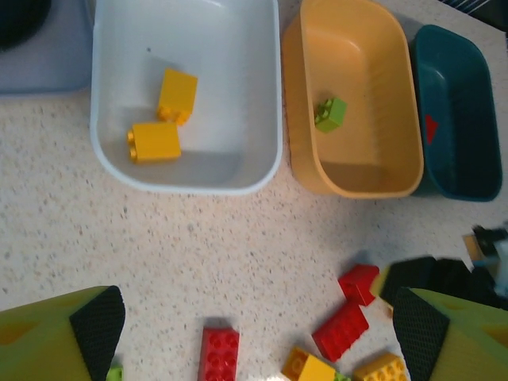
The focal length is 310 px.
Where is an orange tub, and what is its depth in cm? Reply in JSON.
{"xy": [373, 95], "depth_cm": 42.9}
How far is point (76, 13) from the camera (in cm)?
29.1
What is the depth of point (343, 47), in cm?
42.2
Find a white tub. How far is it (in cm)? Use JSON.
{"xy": [222, 79], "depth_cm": 34.5}
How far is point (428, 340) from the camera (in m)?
0.076
